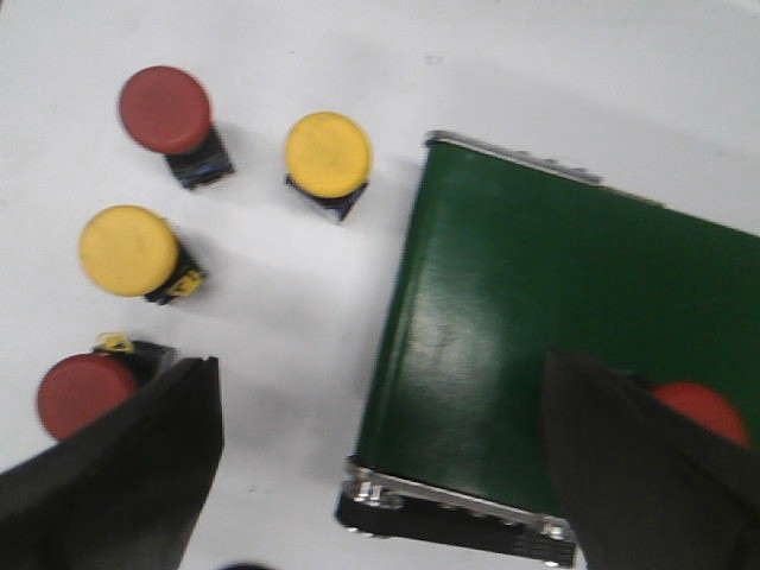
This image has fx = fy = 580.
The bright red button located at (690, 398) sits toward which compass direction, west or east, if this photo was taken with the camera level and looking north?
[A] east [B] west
A
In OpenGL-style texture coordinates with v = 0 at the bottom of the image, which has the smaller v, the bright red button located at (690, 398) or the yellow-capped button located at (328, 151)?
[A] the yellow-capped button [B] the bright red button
B
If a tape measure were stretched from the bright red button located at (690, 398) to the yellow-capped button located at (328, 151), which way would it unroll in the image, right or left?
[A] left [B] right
A
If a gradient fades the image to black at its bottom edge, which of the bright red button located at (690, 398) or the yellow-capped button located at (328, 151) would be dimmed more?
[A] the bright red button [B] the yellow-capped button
A
